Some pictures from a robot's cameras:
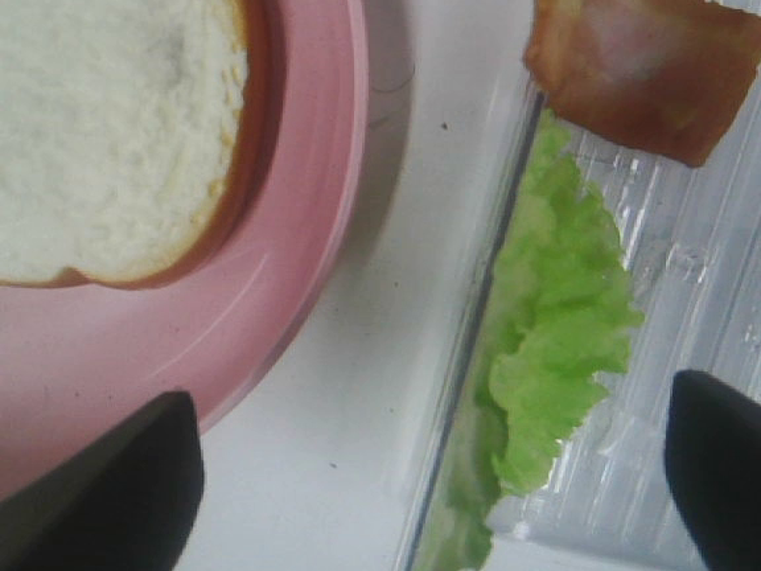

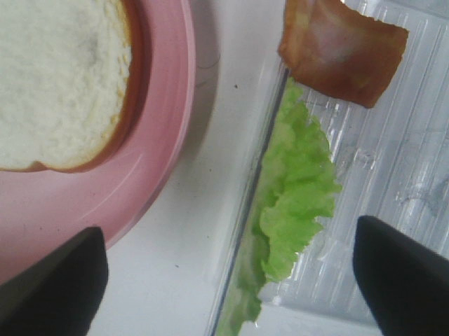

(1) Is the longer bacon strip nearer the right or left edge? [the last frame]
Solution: right
